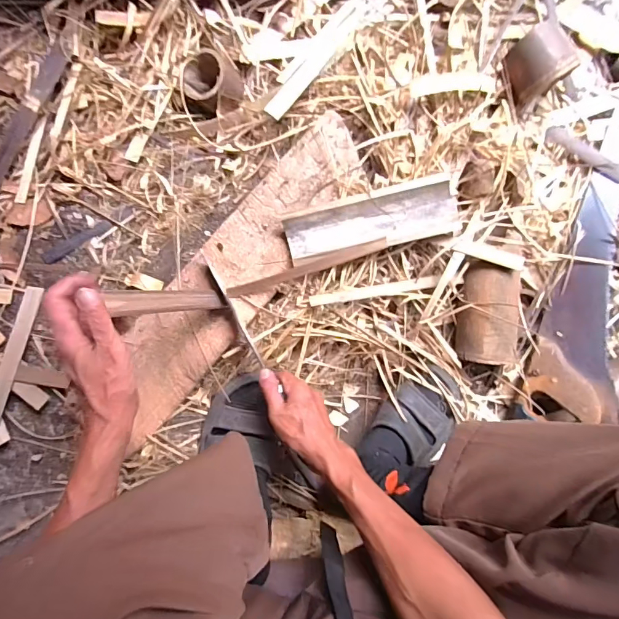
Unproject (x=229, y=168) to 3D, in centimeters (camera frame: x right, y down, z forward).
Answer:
(-11.9, -21.1, 63.6)

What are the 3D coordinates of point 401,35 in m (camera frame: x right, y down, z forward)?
(0.136, -0.405, 0.628)

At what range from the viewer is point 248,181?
647 millimetres

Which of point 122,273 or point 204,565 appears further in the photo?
point 122,273

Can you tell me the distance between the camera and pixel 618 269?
0.637 meters

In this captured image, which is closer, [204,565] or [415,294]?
[204,565]

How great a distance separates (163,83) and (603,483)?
2.317 feet

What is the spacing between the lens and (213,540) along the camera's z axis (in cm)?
29.7

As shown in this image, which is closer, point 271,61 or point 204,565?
point 204,565

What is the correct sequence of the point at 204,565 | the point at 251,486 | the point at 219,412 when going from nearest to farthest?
the point at 204,565
the point at 251,486
the point at 219,412

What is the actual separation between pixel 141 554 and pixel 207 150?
55.9cm

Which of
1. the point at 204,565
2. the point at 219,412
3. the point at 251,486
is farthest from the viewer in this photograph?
the point at 219,412

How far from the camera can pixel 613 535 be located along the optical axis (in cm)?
32.7

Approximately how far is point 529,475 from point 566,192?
44.3cm

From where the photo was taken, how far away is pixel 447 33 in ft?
2.079

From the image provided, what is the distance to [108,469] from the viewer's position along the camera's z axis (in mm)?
369

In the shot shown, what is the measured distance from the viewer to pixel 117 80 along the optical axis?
2.092 feet

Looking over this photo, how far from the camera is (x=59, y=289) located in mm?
369

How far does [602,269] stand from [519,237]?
129mm

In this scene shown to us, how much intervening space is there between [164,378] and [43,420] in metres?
0.199

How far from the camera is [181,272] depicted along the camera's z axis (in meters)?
0.594

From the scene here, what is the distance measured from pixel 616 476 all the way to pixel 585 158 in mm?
485

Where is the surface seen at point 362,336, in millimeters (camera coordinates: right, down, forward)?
(76, 38, 607)
